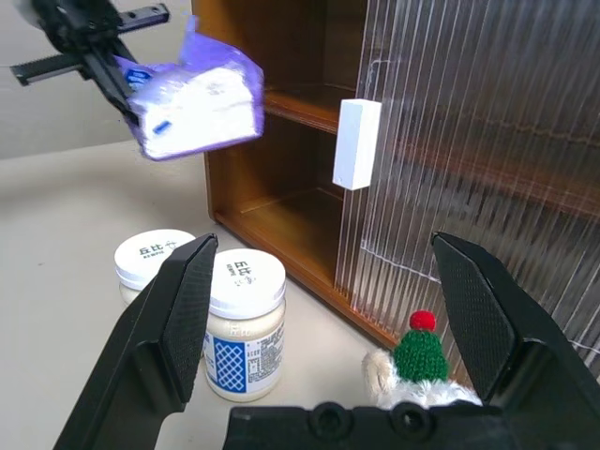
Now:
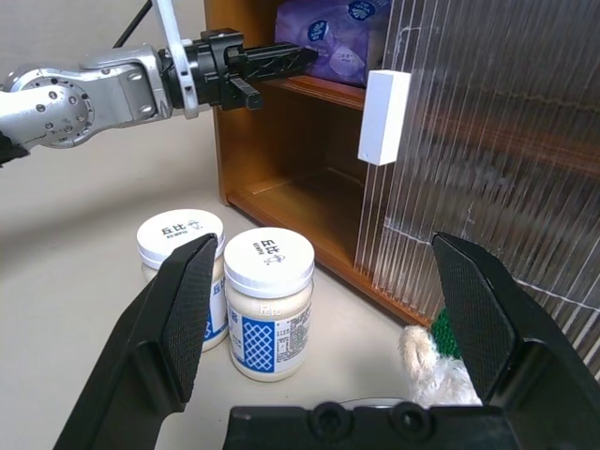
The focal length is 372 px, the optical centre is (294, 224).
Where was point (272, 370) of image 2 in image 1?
[244, 391]
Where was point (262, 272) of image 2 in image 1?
[232, 293]
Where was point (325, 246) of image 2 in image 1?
[307, 266]
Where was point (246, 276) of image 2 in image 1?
[216, 297]
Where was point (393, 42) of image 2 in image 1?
[365, 73]
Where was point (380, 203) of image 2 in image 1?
[356, 226]
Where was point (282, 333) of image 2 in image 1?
[253, 353]
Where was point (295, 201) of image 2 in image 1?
[282, 220]
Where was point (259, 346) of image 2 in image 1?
[230, 366]
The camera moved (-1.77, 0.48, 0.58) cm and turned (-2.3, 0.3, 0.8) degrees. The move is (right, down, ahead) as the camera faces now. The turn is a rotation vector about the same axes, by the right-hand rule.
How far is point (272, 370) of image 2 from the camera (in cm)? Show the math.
Same point in image 1: (244, 391)
Lens distortion: small
Without the rotation = (244, 391) rotated by (2.3, -0.3, -0.8) degrees = (245, 374)
Disparity in x = 245 - 272 = -27 px
Pixels from centre = 245 - 294 = -49 px
Depth = (focal length * move right - pixels from centre * move ahead) / disparity = (372 * (-1.77) - (-49) * 0.58) / (-27) = (-658.44 - (-28.42)) / (-27) = -630.02 / (-27) = 23.3 cm
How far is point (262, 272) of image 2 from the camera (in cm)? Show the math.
Same point in image 1: (232, 293)
Lens distortion: small
Without the rotation = (232, 293) rotated by (2.3, -0.3, -0.8) degrees = (231, 279)
Disparity in x = 231 - 262 = -31 px
Pixels from centre = 231 - 294 = -63 px
Depth = (focal length * move right - pixels from centre * move ahead) / disparity = (372 * (-1.77) - (-63) * 0.58) / (-31) = (-658.44 - (-36.54)) / (-31) = -621.9 / (-31) = 20.1 cm
